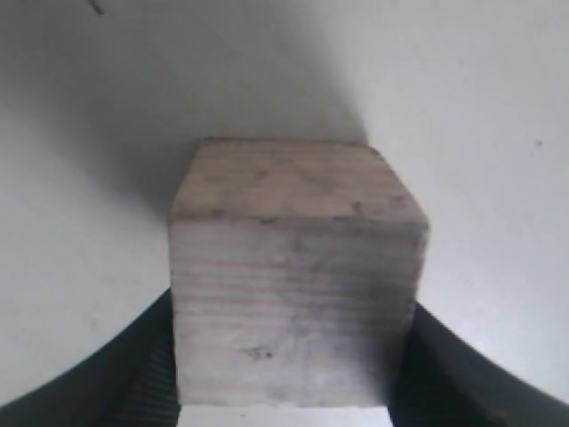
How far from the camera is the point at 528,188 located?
142 mm

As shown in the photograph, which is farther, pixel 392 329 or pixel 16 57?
pixel 16 57

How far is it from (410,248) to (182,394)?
5.9 centimetres

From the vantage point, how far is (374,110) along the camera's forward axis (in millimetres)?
127

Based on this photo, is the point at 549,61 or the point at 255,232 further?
the point at 549,61

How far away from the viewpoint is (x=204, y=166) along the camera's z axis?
10.5 cm

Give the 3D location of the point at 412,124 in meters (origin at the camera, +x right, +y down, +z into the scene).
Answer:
(0.038, -0.021, 0.130)

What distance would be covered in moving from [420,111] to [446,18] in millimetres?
25

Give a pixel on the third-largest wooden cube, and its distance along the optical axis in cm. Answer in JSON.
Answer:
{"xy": [293, 276], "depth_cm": 8.6}

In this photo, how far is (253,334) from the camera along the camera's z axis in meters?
0.092

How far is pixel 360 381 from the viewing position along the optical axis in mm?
74

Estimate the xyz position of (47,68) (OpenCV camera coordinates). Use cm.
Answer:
(-6.2, -3.4, 11.7)

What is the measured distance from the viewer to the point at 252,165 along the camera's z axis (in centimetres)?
10.8

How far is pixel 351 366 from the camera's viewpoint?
7.8cm

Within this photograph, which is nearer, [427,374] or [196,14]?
[427,374]

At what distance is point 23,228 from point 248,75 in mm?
85

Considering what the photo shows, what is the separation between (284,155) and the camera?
0.117 m

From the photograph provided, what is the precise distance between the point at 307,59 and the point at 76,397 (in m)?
0.093
